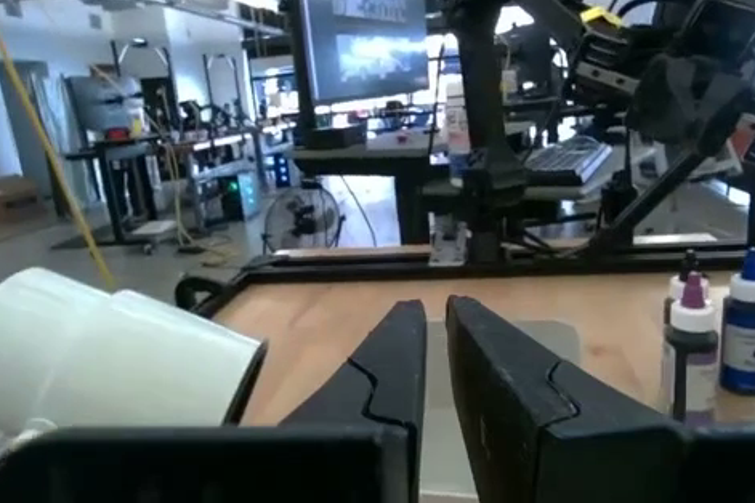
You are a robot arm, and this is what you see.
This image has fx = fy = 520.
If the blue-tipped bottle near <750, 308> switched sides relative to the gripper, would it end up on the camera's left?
yes
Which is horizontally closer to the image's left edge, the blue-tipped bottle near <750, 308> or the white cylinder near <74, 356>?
the white cylinder
